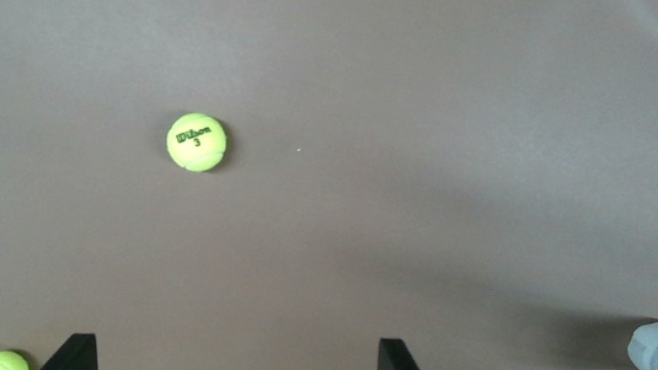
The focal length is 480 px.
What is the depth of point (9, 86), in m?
0.612
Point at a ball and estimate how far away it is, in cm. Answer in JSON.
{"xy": [197, 137], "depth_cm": 54.6}
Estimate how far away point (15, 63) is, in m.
0.607
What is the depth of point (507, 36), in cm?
56.4
